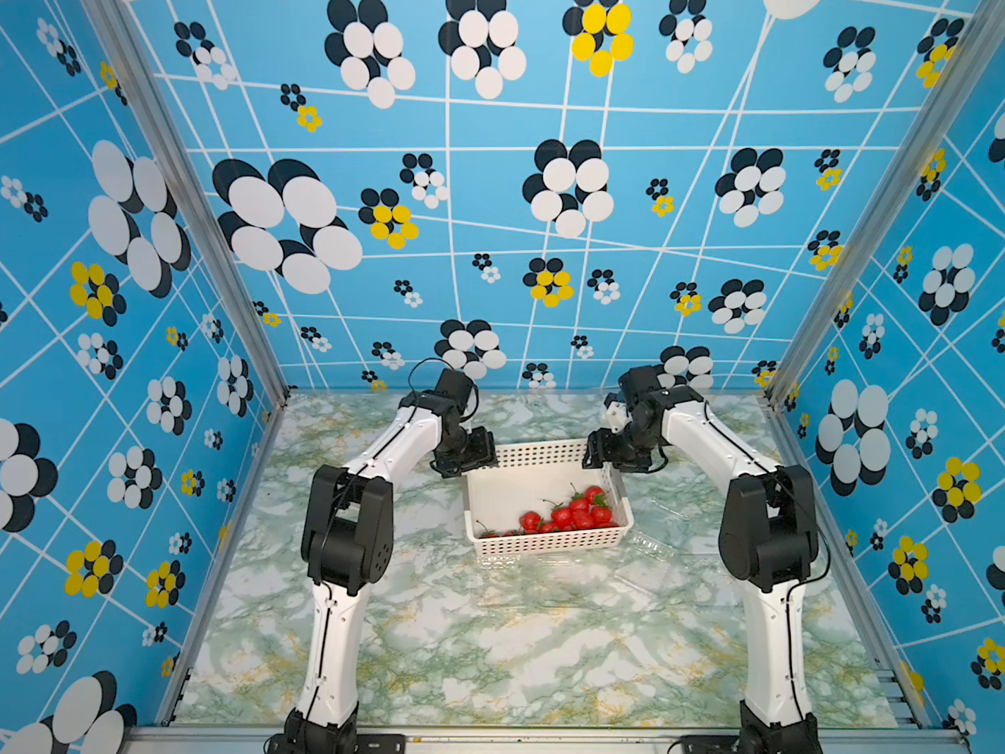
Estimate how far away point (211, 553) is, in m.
1.006
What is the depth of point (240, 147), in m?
0.851
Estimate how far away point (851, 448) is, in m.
1.013
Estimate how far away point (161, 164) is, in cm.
83.1
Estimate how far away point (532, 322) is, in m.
1.123
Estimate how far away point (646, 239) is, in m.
0.975
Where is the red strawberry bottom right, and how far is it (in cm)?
(601, 517), 98.5 cm
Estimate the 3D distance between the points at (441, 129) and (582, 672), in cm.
90.3
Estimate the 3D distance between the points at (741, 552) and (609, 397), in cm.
43.4
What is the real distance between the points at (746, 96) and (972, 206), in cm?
36.6
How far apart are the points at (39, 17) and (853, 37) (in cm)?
105.9
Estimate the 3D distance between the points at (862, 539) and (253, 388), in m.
1.275
